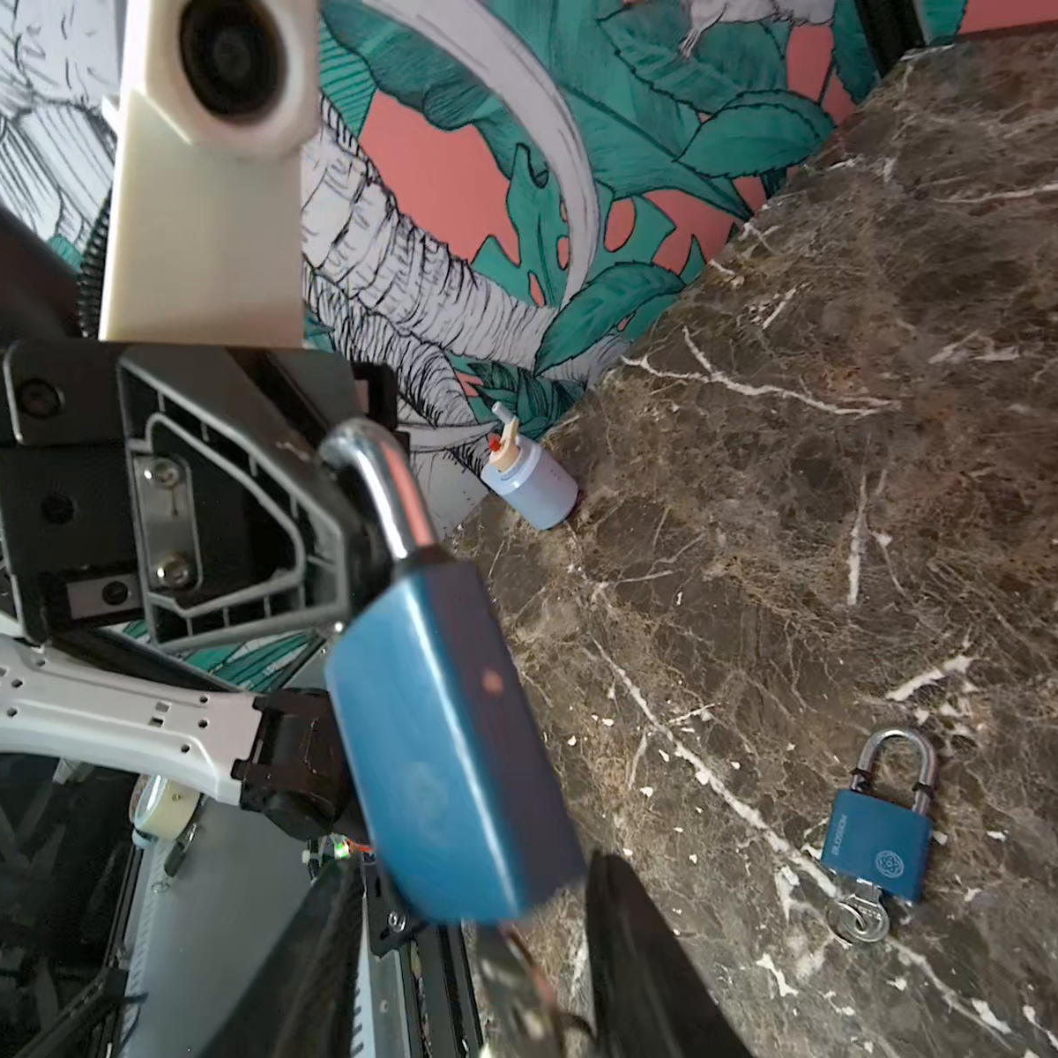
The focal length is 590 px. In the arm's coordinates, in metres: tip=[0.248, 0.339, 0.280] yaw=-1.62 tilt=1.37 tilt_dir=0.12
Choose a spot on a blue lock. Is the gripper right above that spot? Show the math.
Blue lock: pixel (445, 733)
Spot straight below the gripper: (461, 887)
Error right in the image ≈ 0.022 m (as if seen from straight overhead; perspective puts the point's pixel left of the landing spot)
Error up in the image ≈ 0.003 m
Image right, in the arm's axes = (cos(yaw), sin(yaw)) = (cos(-1.62), sin(-1.62)) = (-0.049, -0.999)
Image up, in the arm's axes = (-sin(yaw), cos(yaw)) = (0.999, -0.049)
Move = error right × image right + error up × image up = 0.022 × (-0.049, -0.999) + 0.003 × (0.999, -0.049) = (0.002, -0.022) m
New position = tip + move = (0.248, 0.339) + (0.002, -0.022) = (0.250, 0.317) m
Length of the move = √(0.002² + (-0.022)²) = 0.022 m
Lined up (within 0.02 m)? 0.022 ≥ 0.02, so no
